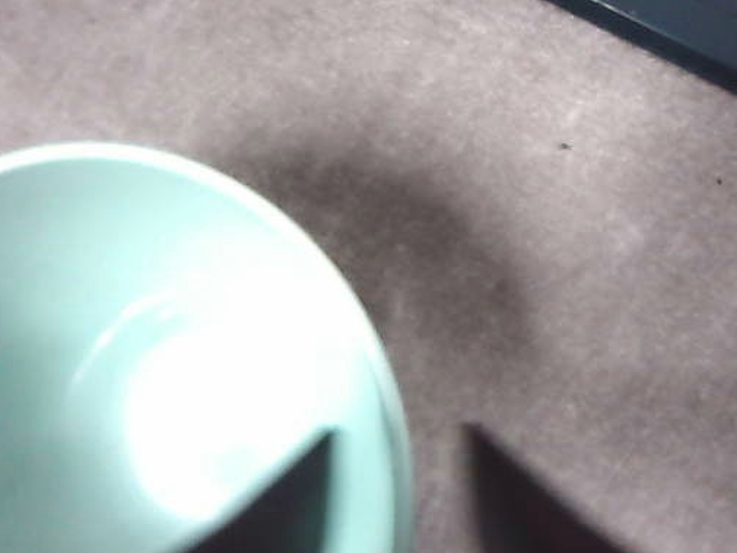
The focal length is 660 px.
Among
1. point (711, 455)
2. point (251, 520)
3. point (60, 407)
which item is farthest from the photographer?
point (60, 407)

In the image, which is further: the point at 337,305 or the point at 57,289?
the point at 57,289

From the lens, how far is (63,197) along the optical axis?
12.4 cm

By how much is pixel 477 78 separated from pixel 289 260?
0.069 metres

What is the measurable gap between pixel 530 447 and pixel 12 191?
0.383ft

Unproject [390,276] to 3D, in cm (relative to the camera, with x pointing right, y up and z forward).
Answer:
(0.5, 0.0, 15.8)

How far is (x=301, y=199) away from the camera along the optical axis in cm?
16.5

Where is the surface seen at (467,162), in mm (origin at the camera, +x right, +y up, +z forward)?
(24, 27, 156)

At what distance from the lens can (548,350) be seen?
0.486ft

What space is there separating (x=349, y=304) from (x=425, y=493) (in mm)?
70

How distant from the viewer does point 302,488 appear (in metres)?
0.096

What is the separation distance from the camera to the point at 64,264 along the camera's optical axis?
0.464 feet

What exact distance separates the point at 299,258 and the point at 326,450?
0.032m

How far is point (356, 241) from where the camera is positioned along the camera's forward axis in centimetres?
16.1

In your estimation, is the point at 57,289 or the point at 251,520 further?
the point at 57,289

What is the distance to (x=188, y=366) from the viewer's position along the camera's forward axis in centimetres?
16.0

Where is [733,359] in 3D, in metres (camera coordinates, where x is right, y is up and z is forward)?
(0.079, -0.018, 0.139)

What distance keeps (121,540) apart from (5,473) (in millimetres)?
31

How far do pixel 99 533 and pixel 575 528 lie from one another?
12.1 centimetres

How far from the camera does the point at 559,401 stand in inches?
5.77

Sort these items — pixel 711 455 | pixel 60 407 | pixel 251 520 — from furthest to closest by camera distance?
pixel 60 407
pixel 711 455
pixel 251 520

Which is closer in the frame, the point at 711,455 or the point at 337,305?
the point at 337,305

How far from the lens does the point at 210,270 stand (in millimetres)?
144
